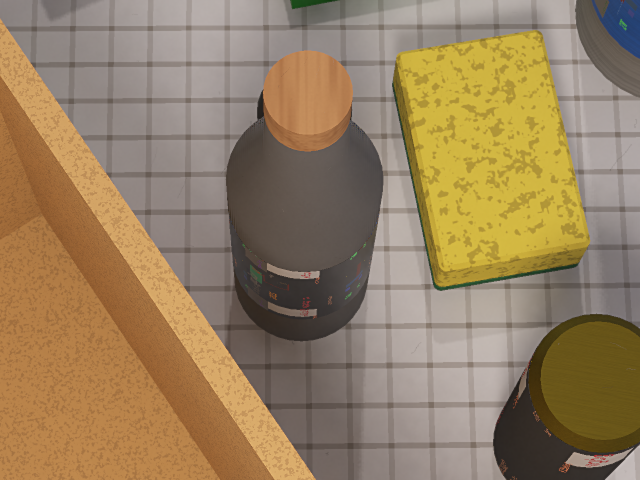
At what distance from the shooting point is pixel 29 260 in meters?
0.862

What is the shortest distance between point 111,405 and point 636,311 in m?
0.237

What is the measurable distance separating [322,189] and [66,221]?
12.5 centimetres

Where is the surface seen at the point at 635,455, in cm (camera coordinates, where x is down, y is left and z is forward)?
(9.4, -13.8, 84.5)

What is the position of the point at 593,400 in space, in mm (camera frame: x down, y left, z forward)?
(59, -101, 715)

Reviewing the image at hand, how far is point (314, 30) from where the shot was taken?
2.951 ft

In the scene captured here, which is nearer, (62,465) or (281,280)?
(281,280)

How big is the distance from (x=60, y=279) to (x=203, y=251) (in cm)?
6.5

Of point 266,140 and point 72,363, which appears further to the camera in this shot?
point 72,363

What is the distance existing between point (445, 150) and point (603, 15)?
93mm

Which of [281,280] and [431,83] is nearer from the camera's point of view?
[281,280]

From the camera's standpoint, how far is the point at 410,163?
2.860ft

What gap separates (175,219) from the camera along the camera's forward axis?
872 mm

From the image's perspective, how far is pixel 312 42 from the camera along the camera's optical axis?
0.898 meters

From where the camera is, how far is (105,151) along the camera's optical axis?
88.1cm

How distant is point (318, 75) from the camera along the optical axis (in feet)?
2.119

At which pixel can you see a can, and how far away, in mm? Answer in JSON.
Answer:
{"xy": [574, 404], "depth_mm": 715}

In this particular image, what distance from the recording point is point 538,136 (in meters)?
0.848
